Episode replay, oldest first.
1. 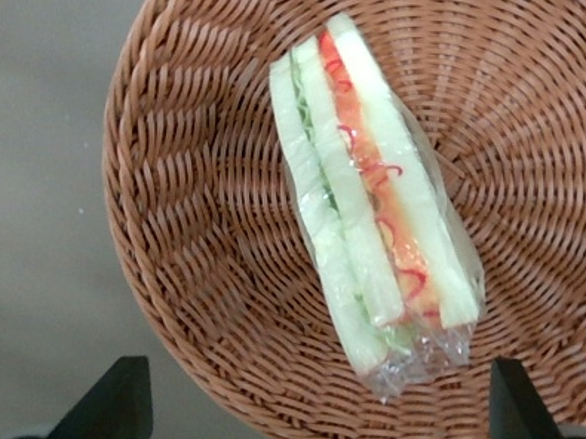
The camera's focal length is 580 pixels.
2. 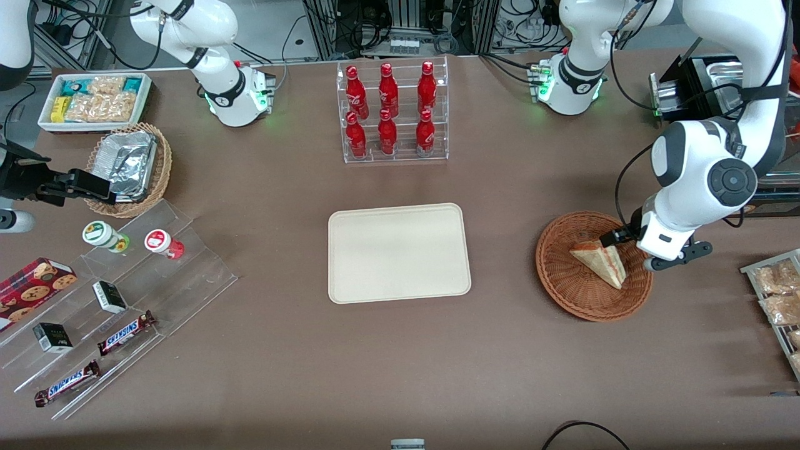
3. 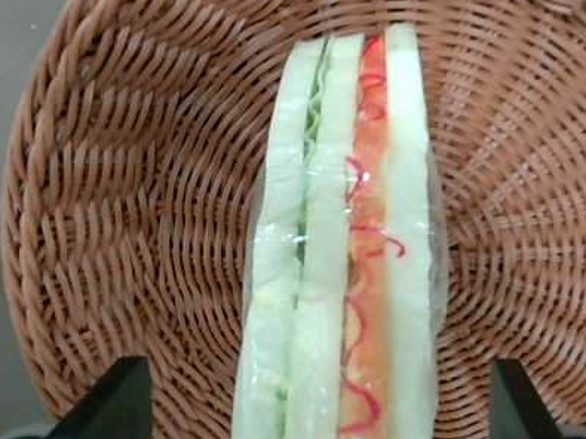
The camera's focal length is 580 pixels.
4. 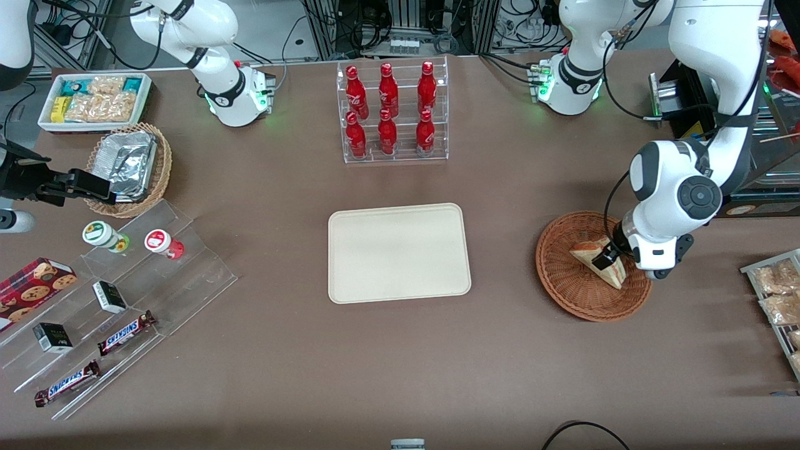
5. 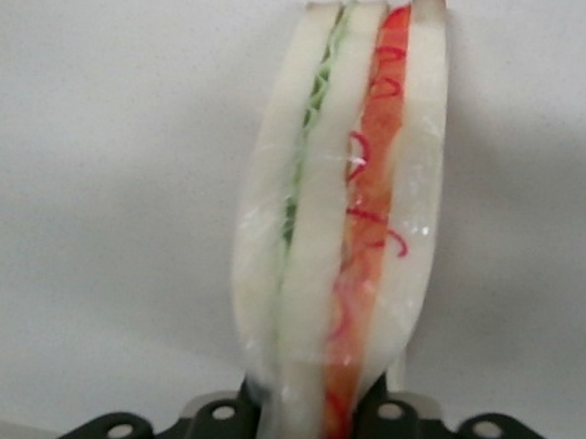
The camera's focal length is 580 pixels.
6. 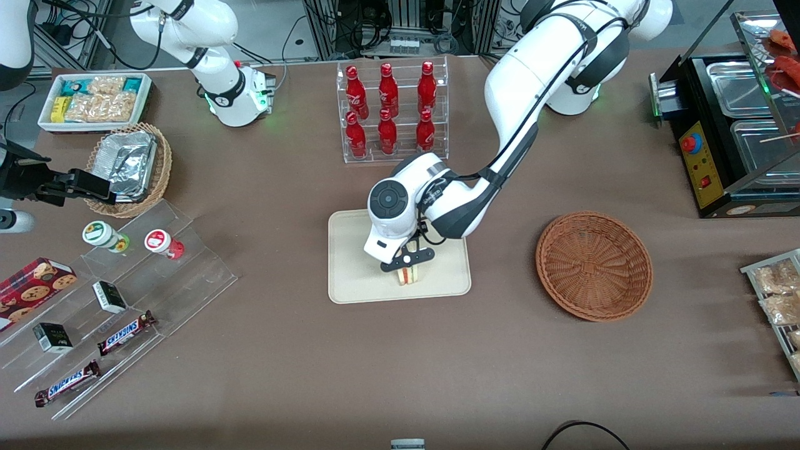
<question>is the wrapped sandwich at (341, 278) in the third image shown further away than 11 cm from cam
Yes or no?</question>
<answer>Yes.</answer>
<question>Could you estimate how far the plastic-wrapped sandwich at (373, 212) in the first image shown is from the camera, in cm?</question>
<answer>The camera is 20.2 cm from the plastic-wrapped sandwich at (373, 212) in the first image shown.</answer>
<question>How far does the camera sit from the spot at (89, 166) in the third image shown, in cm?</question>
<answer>The spot at (89, 166) in the third image shown sits about 23.0 cm away.</answer>
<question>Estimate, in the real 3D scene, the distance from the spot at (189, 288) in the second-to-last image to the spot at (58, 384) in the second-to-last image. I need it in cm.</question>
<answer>Close to 7.9 cm.</answer>
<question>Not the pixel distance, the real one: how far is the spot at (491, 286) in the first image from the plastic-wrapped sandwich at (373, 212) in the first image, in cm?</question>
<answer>I get 12.5 cm.</answer>
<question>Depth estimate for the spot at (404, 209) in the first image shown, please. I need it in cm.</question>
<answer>Roughly 19.9 cm.</answer>
